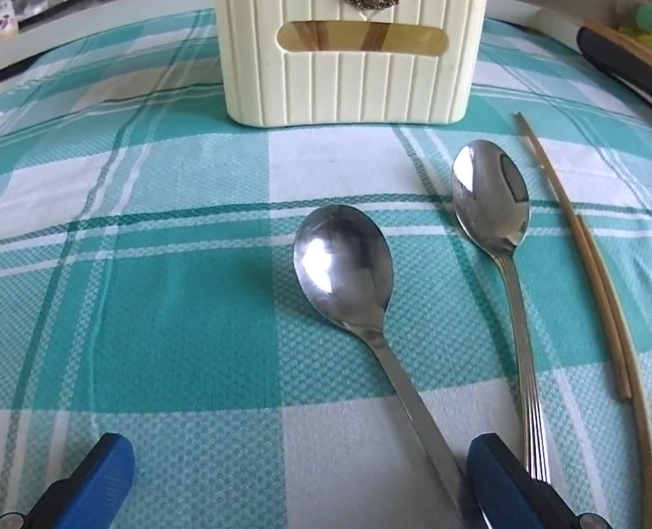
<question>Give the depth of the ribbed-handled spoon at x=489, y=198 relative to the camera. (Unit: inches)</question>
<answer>Estimated at 6.8 inches.</answer>
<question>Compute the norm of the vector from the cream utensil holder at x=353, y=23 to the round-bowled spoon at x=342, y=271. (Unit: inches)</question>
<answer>Just about 5.8 inches.</answer>
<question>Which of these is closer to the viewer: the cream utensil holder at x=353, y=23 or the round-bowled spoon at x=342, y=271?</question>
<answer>The round-bowled spoon is nearer.</answer>
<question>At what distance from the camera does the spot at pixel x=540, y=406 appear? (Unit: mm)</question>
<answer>The camera is 116 millimeters from the spot at pixel x=540, y=406.</answer>
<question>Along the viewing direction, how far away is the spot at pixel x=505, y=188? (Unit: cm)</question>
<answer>The depth is 17.5 centimeters.</answer>
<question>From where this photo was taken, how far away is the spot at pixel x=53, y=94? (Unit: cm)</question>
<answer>32.7 centimeters or so.</answer>
